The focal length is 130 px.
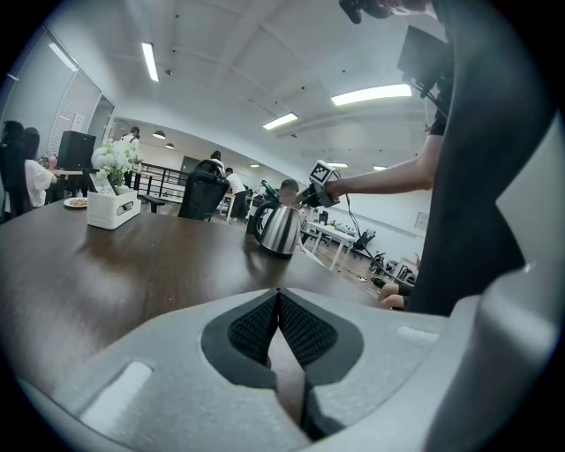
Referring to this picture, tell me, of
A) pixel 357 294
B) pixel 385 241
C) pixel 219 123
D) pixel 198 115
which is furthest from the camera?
pixel 385 241

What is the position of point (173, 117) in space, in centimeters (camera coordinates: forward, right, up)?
(253.3, -300.2, 299.9)

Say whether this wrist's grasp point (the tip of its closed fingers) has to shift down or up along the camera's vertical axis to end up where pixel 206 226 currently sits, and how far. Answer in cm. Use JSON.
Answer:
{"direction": "up", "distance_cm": 4.1}

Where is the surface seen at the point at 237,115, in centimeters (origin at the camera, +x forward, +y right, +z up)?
(344.9, -137.1, 348.2)

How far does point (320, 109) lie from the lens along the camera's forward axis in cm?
263.0

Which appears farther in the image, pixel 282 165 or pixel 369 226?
pixel 282 165

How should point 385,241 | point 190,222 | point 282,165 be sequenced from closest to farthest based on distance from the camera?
point 190,222, point 385,241, point 282,165

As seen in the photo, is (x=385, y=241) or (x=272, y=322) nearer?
(x=272, y=322)

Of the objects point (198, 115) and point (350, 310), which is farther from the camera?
point (198, 115)

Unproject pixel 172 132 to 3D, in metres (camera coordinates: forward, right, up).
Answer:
(2.931, -3.288, 2.797)

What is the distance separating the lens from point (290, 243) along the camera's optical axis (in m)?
0.534

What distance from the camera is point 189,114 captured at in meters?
2.734

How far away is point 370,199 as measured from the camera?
14.808ft

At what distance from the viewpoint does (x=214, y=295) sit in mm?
233

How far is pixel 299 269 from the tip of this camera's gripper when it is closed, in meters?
0.388

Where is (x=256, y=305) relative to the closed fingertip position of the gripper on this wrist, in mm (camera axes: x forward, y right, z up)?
(-30, -24, -2)

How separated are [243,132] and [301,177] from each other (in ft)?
10.159

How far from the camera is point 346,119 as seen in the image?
258.6cm

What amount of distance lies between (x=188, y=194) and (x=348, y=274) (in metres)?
3.375

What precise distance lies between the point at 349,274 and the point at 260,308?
134.32 inches

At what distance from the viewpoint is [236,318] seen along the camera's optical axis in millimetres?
63

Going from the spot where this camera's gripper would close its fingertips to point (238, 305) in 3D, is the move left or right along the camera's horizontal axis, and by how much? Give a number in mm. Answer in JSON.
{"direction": "left", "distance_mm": 35}

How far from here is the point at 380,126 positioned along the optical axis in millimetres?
2305

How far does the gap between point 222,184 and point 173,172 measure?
382.9cm

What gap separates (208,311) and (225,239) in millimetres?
491

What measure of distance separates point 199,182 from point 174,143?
183.57 inches

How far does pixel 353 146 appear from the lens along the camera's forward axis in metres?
3.552
